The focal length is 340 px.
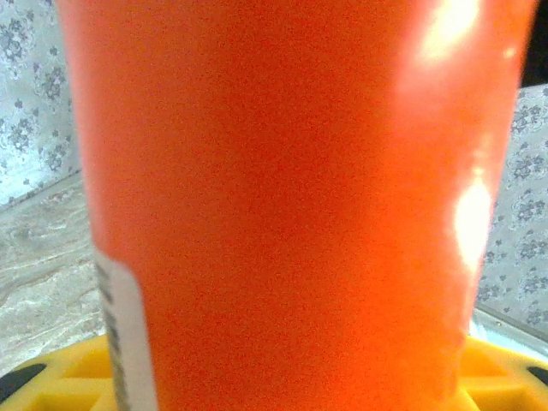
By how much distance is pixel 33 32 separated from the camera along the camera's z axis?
0.42m

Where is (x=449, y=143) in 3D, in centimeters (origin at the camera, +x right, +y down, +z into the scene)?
(2.2, -0.8, 4.2)

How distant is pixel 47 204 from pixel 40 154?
0.08 meters

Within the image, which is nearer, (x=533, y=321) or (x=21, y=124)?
(x=21, y=124)

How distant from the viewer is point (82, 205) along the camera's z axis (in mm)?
542

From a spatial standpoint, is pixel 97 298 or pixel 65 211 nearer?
pixel 97 298

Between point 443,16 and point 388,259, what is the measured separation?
0.03 meters

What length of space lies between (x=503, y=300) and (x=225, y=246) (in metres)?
0.84

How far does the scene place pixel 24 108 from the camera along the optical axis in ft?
1.50

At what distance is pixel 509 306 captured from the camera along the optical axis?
706mm

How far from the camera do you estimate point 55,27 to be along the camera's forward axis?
448mm

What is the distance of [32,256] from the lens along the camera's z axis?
17.42 inches

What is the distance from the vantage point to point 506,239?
63.8cm

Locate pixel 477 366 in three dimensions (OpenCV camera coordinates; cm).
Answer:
(4.0, 3.2, 6.7)

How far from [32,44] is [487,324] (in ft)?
2.96

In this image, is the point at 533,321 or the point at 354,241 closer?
the point at 354,241

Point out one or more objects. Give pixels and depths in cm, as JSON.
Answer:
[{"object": "white paper label", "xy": [120, 334], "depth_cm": 5.0}]

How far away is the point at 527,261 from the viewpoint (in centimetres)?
64.5
